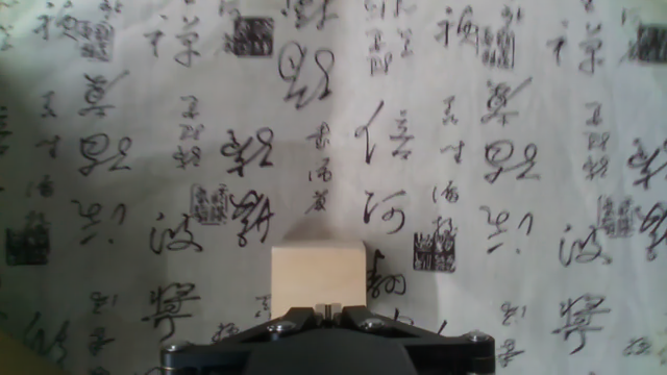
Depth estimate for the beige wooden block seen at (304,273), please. 0.299 metres
